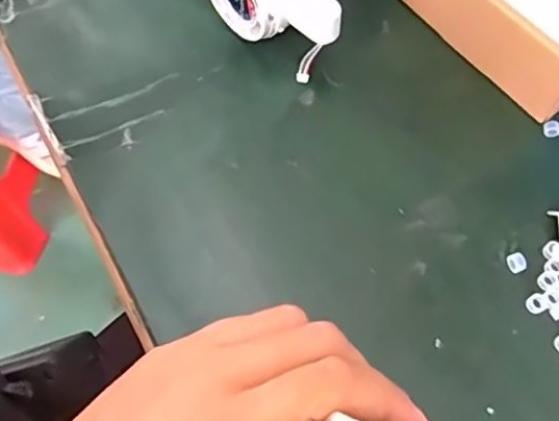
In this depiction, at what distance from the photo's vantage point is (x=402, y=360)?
279 millimetres

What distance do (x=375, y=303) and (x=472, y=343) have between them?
0.160 ft

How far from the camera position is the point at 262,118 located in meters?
0.33

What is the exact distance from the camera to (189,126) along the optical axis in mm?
329

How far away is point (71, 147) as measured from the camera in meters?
0.32

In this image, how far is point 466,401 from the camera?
271 mm

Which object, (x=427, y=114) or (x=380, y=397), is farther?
(x=427, y=114)

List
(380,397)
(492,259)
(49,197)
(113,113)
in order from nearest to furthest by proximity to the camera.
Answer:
1. (380,397)
2. (492,259)
3. (113,113)
4. (49,197)

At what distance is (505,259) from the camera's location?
0.30 m

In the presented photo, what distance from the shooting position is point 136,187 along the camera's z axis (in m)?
0.31

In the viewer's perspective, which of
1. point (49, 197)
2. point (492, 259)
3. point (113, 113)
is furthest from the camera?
point (49, 197)

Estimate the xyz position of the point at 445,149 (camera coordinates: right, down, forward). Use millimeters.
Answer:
(93, -34, 328)

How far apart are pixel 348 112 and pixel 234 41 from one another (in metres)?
0.08

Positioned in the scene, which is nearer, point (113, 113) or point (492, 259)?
point (492, 259)

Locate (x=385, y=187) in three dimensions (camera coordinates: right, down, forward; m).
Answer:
(0.057, -0.013, 0.317)

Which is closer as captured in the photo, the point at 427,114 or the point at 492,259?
the point at 492,259

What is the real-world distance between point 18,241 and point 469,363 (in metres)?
0.93

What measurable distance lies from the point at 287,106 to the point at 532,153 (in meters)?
0.14

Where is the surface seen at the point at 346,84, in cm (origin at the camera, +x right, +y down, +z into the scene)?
(3.9, -7.3, 34.4)

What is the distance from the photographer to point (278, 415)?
18.6 centimetres

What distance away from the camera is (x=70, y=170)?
0.32 metres

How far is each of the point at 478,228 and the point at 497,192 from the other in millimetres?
25

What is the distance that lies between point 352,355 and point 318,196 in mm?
120
